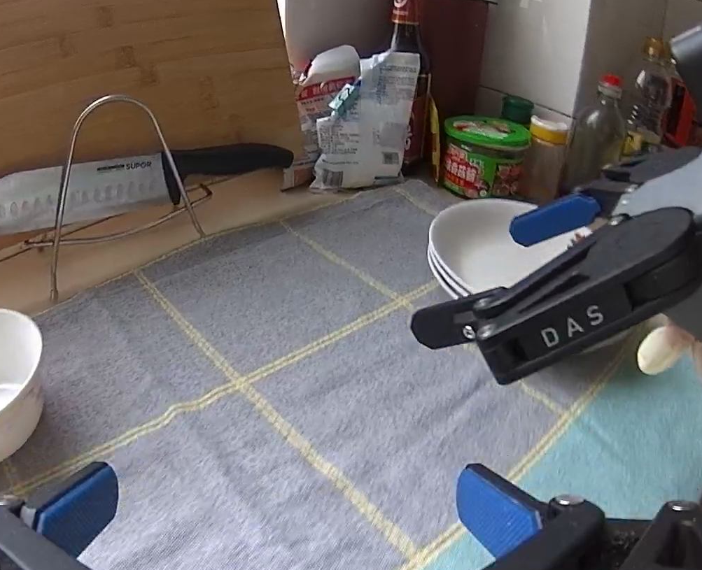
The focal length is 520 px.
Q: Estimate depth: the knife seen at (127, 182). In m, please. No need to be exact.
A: About 0.39 m
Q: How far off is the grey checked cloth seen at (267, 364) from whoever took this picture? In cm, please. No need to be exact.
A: About 33 cm
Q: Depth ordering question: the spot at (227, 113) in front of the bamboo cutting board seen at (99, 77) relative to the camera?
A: No
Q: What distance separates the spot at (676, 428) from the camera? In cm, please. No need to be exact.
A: About 31 cm
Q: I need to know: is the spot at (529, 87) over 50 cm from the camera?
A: Yes
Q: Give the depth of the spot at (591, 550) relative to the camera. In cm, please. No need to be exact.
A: About 8 cm
